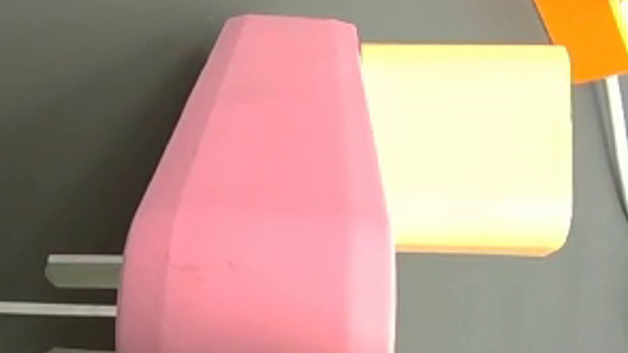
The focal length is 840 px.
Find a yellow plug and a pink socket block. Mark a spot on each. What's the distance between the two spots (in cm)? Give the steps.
Yellow plug: pixel (464, 155), depth ≈ 16.5 cm
Pink socket block: pixel (250, 304), depth ≈ 9.3 cm
Difference in the image plane ≈ 5.1 cm
Depth difference = 16.5 − 9.3 = 7.2 cm
Total distance = √(difference in the image plane² + depth difference²) = √(5.1² + 7.2²) = 8.8 cm
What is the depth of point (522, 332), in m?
0.35
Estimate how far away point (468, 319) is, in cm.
31.1
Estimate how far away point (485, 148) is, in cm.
16.6
